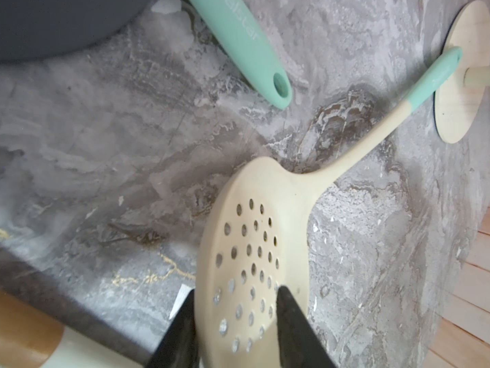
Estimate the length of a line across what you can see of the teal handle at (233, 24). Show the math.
Real size ≈ 1.8 cm
Endpoints: (216, 37), (250, 13)
Apparent size = √((250 − 216)² + (37 − 13)²) = 42 px
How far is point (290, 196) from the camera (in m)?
0.131
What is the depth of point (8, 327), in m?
0.075
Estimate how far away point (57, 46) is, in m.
0.075
